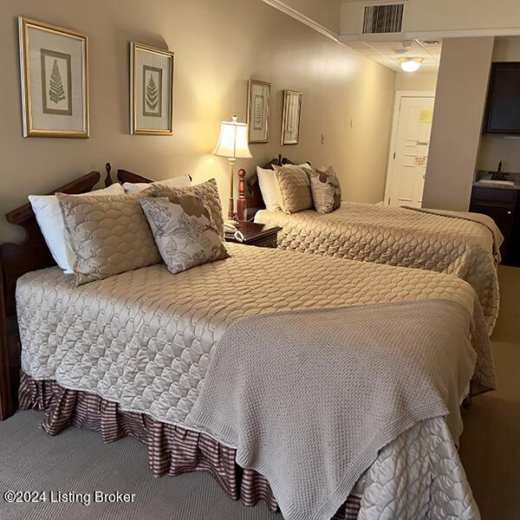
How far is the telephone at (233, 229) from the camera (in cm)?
355.5
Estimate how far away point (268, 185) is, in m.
4.445
